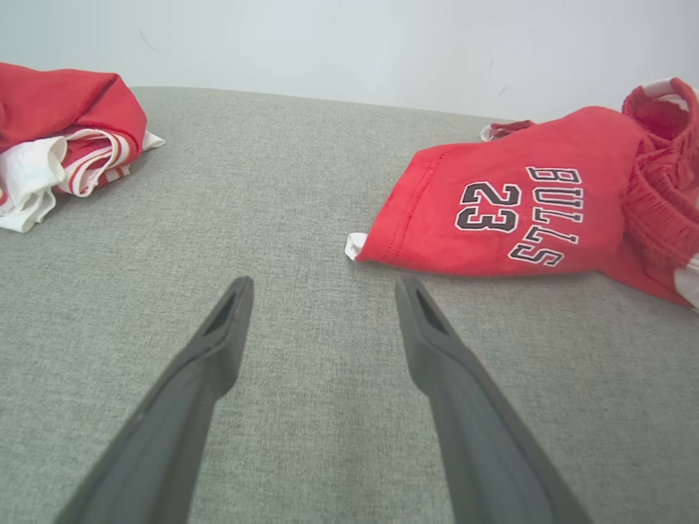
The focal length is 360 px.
Question: Which sits in front relative to the camera, the garment at (553, 196) or the surface at (173, 406)?
Answer: The surface at (173, 406).

Question: What's the depth of the surface at (33, 208) in this frame?
Answer: 20.0 centimeters.

Question: Calculate the distance from the garment at (553, 196) to the surface at (362, 316).
Answer: 12.7 centimeters.

Question: How far from the camera would you say the surface at (89, 291) is?
Answer: 17.6 centimeters.

